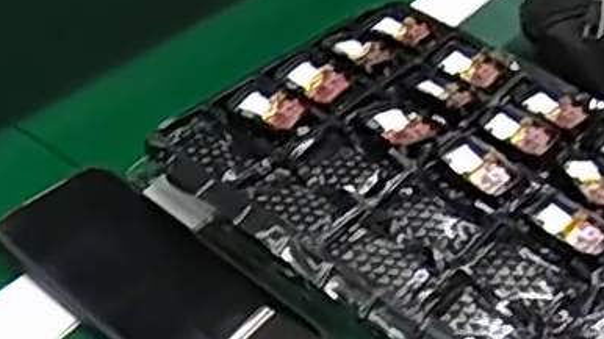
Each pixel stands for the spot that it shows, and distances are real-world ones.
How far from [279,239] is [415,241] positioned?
0.08 m

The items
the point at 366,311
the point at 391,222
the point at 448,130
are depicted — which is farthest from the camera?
the point at 448,130

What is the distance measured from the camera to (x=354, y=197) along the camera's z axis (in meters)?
0.48

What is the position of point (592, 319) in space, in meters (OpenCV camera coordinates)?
(0.139, 0.073, 0.453)

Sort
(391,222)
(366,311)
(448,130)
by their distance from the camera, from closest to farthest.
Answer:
(366,311) → (391,222) → (448,130)

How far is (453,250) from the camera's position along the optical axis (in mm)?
475

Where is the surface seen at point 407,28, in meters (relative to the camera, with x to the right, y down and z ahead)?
(0.071, -0.095, 0.627)

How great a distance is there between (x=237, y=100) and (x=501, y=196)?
6.23 inches

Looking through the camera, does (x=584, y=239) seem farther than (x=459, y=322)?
Yes

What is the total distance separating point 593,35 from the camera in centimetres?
62.6

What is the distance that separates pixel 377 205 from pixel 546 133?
13.3 centimetres

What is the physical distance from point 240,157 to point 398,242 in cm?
9.9

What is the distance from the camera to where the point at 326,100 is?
553 millimetres

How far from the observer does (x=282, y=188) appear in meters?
0.48

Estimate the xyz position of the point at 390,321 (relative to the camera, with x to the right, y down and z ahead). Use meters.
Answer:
(0.039, 0.068, 0.414)

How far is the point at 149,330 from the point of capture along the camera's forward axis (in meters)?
0.41

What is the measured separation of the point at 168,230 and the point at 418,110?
0.18 meters

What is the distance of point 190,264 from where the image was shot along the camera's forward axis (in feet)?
1.47

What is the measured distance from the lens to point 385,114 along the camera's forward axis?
0.55 m

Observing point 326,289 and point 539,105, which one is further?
point 539,105

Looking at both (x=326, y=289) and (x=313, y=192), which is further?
(x=313, y=192)

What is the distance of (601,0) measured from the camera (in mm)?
630

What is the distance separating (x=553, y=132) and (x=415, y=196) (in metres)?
0.11
